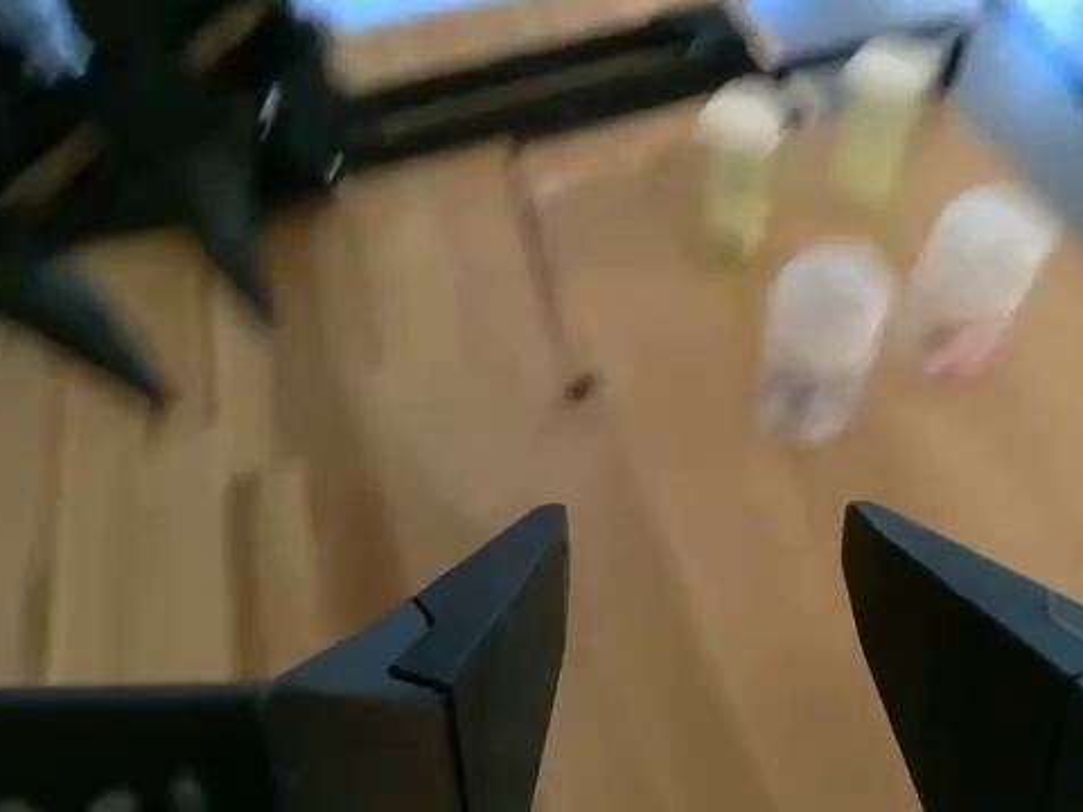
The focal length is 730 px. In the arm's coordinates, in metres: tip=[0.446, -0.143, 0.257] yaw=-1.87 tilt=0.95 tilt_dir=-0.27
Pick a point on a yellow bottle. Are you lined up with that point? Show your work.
Yellow bottle: pixel (741, 120)
Where the gripper would land if lowered vertically: (698, 773)
Error right in the picture ≈ 0.017 m
Error up in the picture ≈ 0.168 m
Picture right, in the arm's axes = (cos(yaw), sin(yaw)) = (cos(-1.87), sin(-1.87)) = (-0.295, -0.956)
Picture up, in the arm's axes = (-sin(yaw), cos(yaw)) = (0.956, -0.295)
Move = error right · picture right + error up · picture up = 0.017 · (-0.295, -0.956) + 0.168 · (0.956, -0.295) = (0.156, -0.066) m
New position = tip + move = (0.446, -0.143) + (0.156, -0.066) = (0.602, -0.209) m
Distance to move = √(0.156² + (-0.066)²) = 0.169 m
Lined up (within 0.02 m)? 0.169 ≥ 0.02, so no
